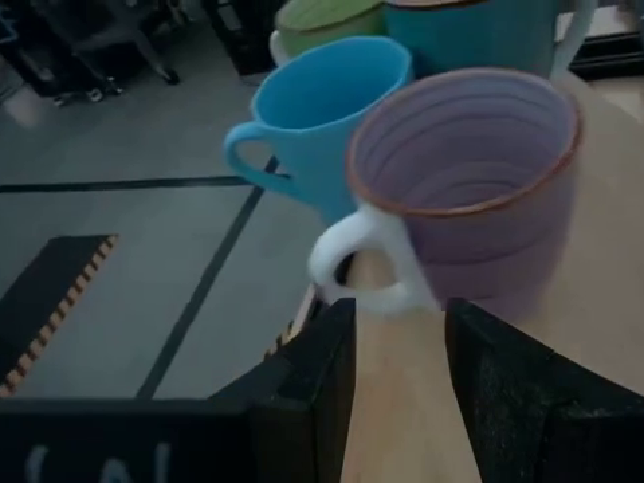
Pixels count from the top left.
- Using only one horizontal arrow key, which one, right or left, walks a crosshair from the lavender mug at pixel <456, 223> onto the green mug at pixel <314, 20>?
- left
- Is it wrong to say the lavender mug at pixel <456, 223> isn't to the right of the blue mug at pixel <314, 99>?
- yes
